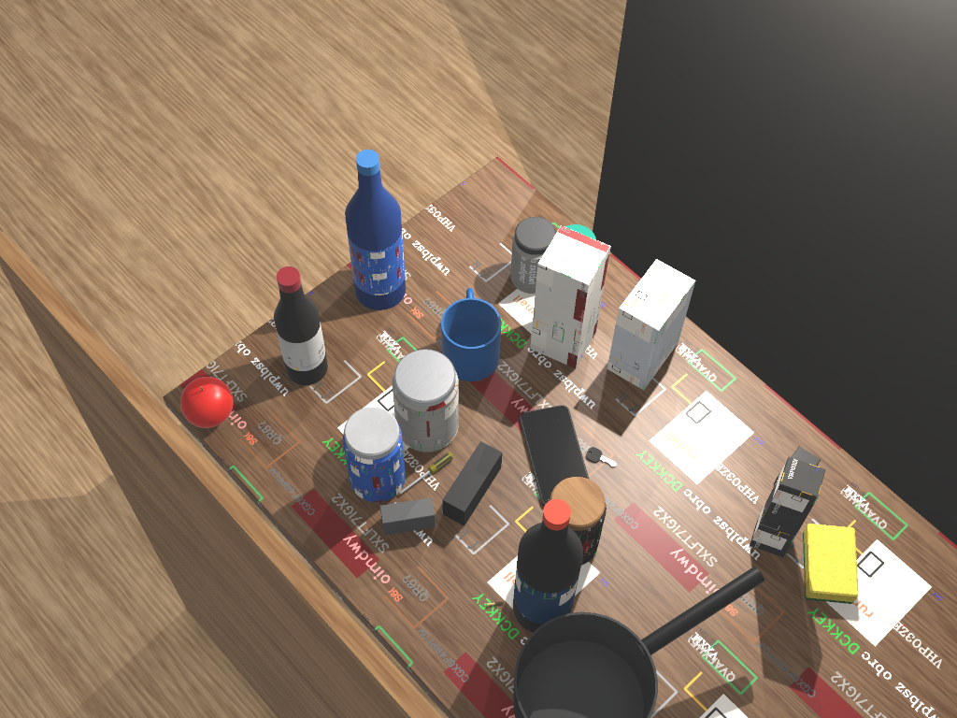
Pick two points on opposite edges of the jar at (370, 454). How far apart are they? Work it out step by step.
Real span ≈ 7.3 cm
Edges: (346, 458), (403, 450)
Span in pixels = sqrt((403 - 346)^2 + (458 - 450)^2) = 58 px
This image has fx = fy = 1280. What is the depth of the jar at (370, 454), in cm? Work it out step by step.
Depth = focal length * real span / span in pixels = 1280 * 7.3 / 58 = 161.1 cm
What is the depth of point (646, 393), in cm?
181.9
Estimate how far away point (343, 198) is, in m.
2.86
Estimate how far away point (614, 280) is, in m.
1.92
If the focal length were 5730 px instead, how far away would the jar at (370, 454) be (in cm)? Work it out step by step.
Depth = focal length * real span / span in pixels = 5730 * 7.3 / 58 = 721.2 cm
